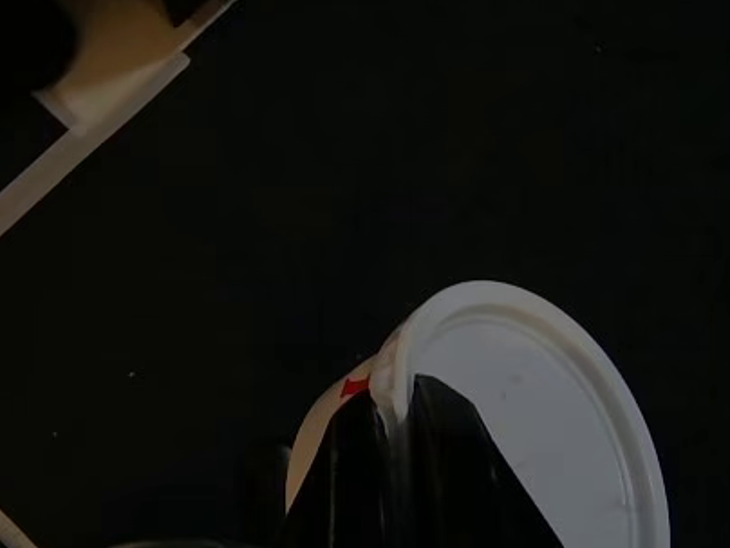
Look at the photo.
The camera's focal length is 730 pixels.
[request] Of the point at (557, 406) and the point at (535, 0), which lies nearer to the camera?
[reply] point at (557, 406)
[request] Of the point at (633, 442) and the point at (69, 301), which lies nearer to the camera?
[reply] point at (633, 442)
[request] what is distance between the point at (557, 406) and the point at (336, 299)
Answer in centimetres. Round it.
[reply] 51
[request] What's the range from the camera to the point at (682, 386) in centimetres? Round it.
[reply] 67
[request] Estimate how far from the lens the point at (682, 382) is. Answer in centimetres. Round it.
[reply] 67
